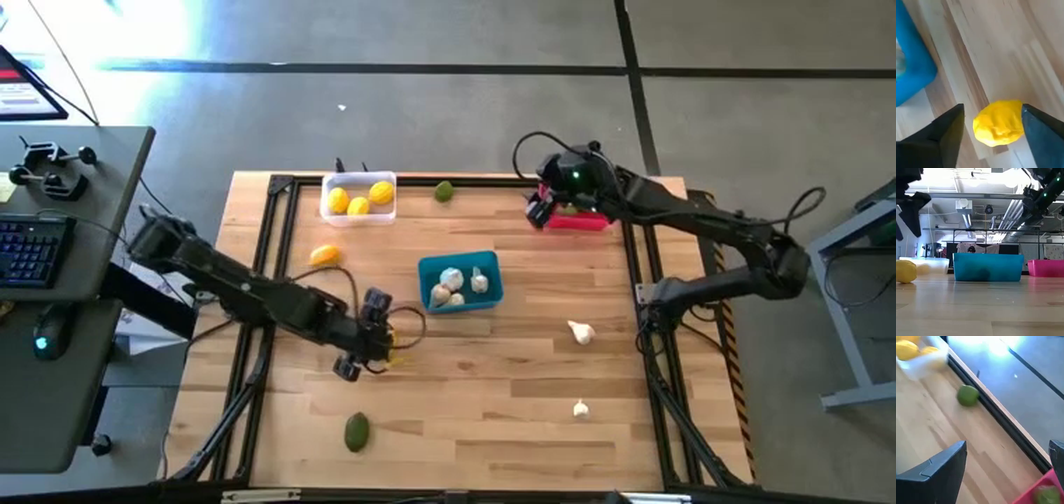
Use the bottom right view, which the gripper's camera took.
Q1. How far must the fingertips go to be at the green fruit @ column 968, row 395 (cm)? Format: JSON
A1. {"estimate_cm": 26.8}

